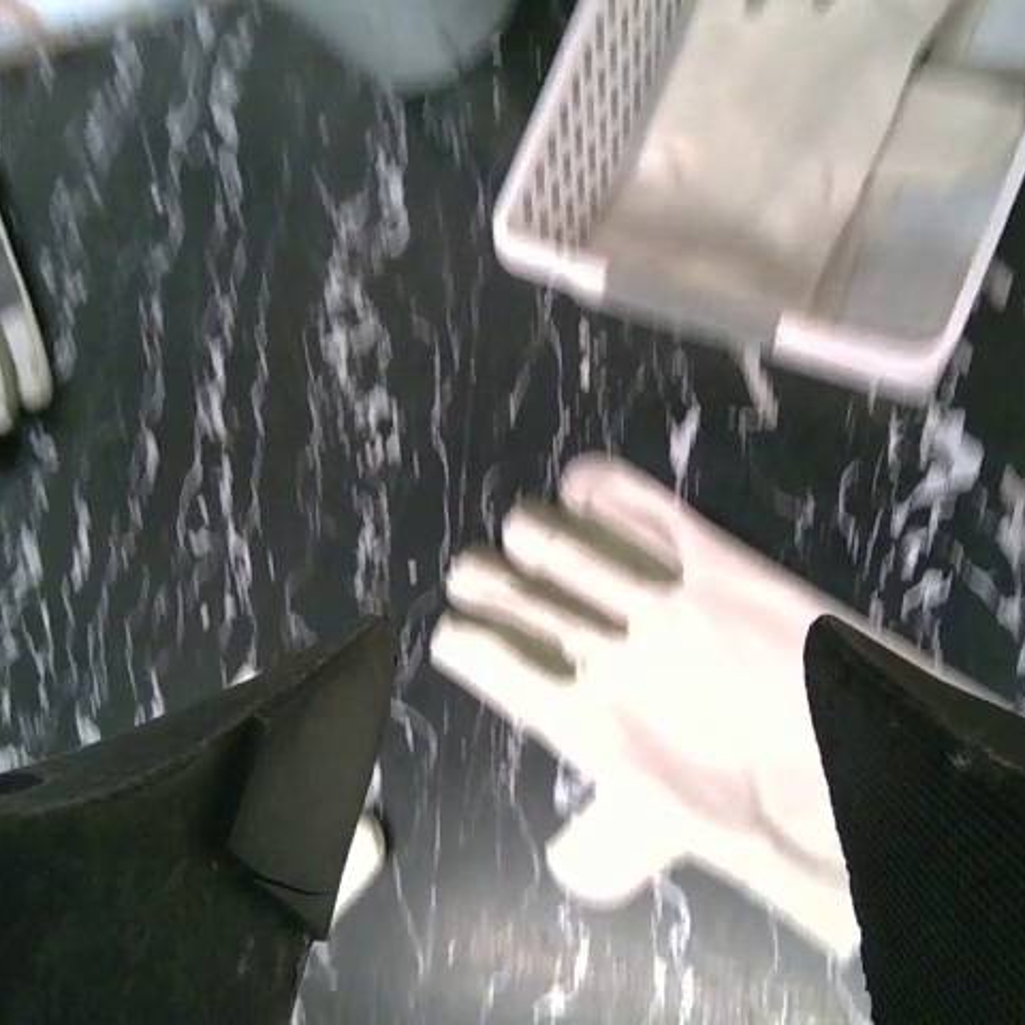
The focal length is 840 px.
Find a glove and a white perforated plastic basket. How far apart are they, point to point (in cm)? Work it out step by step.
Glove: pixel (635, 639), depth ≈ 40.8 cm
White perforated plastic basket: pixel (605, 75), depth ≈ 40.1 cm
Difference across the image ≈ 27.2 cm
Depth difference = 40.8 - 40.1 = 0.7 cm
Total distance = √(difference across the image² + depth difference²) = √(27.2² + 0.7²) = 27.2 cm
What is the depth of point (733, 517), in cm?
40.9
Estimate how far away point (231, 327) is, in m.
0.546
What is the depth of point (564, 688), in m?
0.412
